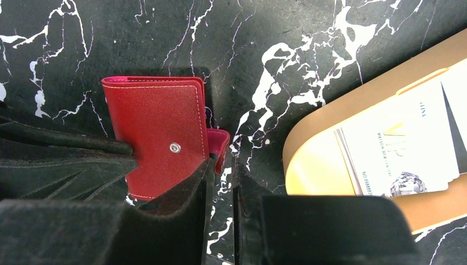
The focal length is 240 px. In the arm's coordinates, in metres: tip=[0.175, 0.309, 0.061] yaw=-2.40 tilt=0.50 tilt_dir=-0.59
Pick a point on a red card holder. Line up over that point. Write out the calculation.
Red card holder: at (156, 104)
Where the gripper would land: (230, 136)
Error right in the picture ≈ -0.049 m
Error up in the picture ≈ 0.030 m
Picture right, in the arm's axes = (cos(yaw), sin(yaw)) = (cos(-2.40), sin(-2.40)) = (-0.737, -0.675)
Picture up, in the arm's axes = (-sin(yaw), cos(yaw)) = (0.675, -0.737)
Move = error right × picture right + error up × picture up = -0.049 × (-0.737, -0.675) + 0.030 × (0.675, -0.737) = (0.056, 0.011) m
Target = tip + move = (0.175, 0.309) + (0.056, 0.011) = (0.231, 0.320) m
Distance to move = √(0.056² + 0.011²) = 0.057 m
Lined up to begin with (within 0.02 m)? 0.057 ≥ 0.02, so no
